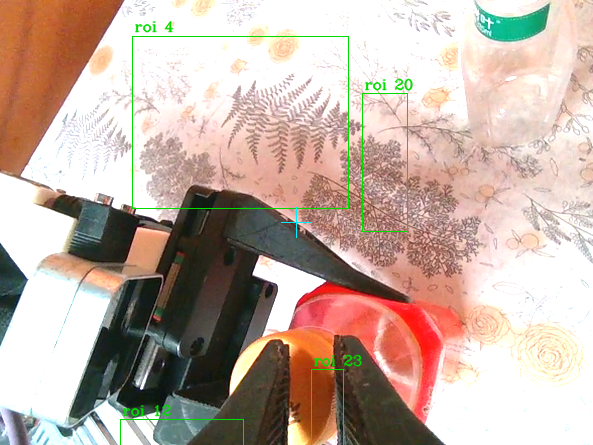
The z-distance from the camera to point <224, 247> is 0.17 meters.
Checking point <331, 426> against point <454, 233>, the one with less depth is point <331, 426>.
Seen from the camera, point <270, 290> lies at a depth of 0.21 meters.
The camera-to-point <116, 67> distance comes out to 0.53 meters.
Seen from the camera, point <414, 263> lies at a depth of 0.31 meters.
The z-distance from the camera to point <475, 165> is 0.30 meters.
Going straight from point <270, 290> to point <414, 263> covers 0.14 meters.
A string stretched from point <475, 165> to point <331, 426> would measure 0.26 meters.
